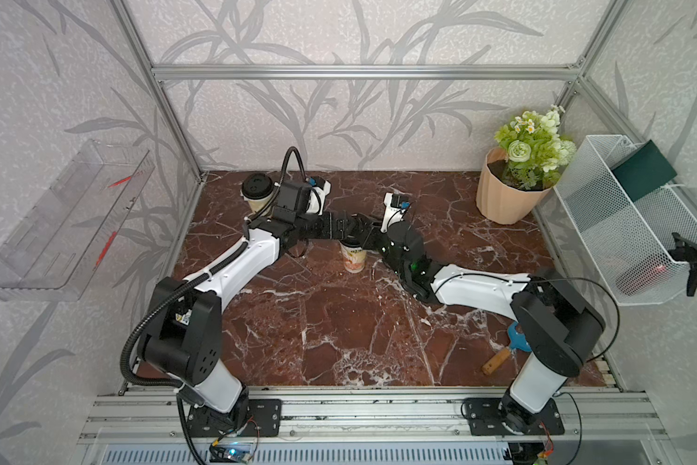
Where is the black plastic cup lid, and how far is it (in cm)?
(254, 186), 94.0 cm
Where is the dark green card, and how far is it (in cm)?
(647, 170), 73.3 cm
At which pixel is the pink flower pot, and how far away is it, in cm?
(504, 202), 99.4 cm
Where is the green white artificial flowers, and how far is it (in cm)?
(534, 146), 88.6 cm
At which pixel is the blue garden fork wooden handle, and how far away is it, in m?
(494, 362), 0.815 m
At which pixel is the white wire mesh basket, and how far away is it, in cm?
(640, 231), 64.5 cm
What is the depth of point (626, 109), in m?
0.839
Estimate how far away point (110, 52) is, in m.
0.824
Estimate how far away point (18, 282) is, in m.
0.601
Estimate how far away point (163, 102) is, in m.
1.012
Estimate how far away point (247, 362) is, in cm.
83.3
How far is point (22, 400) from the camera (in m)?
0.611
